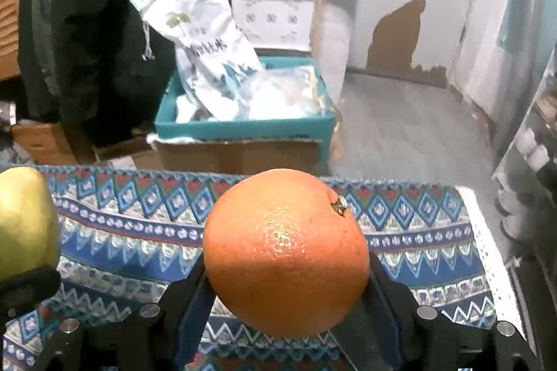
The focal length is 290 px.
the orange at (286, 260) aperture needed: 5.2 centimetres
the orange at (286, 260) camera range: 8.0 centimetres
